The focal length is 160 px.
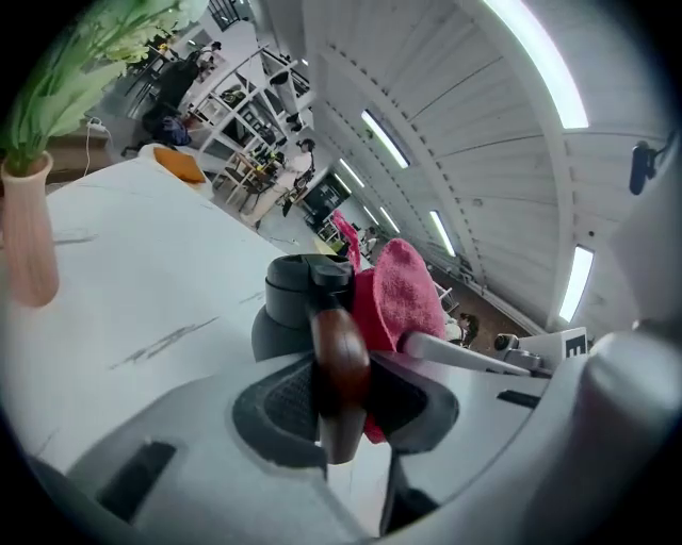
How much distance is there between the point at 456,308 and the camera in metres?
3.438

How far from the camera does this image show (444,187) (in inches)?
94.93

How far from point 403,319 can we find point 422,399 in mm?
57

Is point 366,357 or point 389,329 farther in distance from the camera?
point 389,329

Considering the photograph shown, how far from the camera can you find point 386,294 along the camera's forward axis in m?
0.113

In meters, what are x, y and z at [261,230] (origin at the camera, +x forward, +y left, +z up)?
(2.419, 1.291, 0.657)

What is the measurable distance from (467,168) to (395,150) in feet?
3.944

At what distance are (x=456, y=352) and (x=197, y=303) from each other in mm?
318

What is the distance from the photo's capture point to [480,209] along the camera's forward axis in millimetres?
2068

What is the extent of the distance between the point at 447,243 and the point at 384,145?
8.587 feet

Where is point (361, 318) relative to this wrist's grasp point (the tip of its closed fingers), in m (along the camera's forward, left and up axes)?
(0.004, -0.007, 0.018)

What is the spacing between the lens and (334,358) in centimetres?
7.7

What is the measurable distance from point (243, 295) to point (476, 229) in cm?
363.4

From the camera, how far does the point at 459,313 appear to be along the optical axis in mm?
3297

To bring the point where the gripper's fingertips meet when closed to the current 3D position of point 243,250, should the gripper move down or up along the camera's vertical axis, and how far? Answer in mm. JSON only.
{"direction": "up", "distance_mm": 107}

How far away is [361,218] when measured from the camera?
534.6 centimetres

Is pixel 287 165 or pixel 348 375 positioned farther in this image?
pixel 287 165

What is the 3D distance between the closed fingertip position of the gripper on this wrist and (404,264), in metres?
0.073

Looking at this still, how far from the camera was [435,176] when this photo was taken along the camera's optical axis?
7.669 ft

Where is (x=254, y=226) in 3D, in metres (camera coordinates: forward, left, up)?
(2.222, 1.318, 0.678)

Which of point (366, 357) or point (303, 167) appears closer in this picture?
point (366, 357)

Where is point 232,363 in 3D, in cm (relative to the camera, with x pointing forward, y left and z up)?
(18.5, 15.4, -13.3)

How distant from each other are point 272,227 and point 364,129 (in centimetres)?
312.1

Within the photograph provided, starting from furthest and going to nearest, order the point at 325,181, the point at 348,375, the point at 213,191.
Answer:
the point at 325,181 > the point at 213,191 > the point at 348,375

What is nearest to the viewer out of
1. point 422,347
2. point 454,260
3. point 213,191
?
point 422,347

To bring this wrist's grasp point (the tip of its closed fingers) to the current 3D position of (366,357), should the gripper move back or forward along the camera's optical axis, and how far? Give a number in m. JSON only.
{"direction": "back", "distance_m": 0.029}

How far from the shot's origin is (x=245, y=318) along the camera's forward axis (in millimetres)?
262
